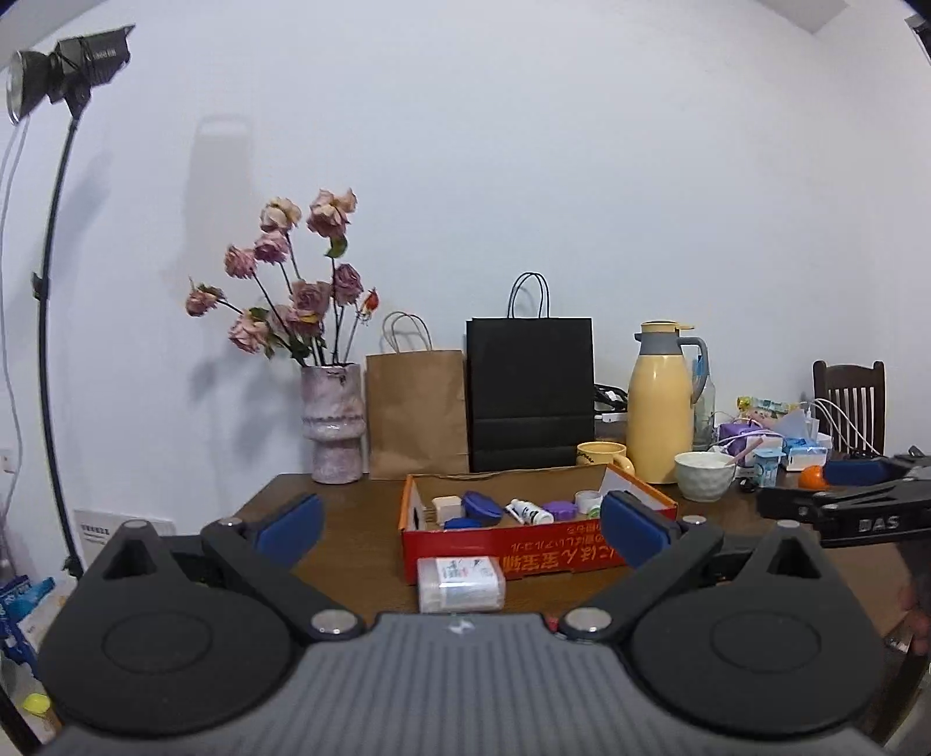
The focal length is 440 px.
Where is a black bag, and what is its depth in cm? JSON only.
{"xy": [530, 396], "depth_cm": 85.7}
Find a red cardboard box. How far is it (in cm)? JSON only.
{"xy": [512, 547], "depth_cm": 44.5}
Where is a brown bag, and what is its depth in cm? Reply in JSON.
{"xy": [415, 412], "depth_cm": 88.3}
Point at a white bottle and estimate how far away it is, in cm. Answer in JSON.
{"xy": [528, 512], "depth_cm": 60.6}
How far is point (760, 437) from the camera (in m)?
0.718
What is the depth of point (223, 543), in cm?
8.1
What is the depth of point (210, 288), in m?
0.739
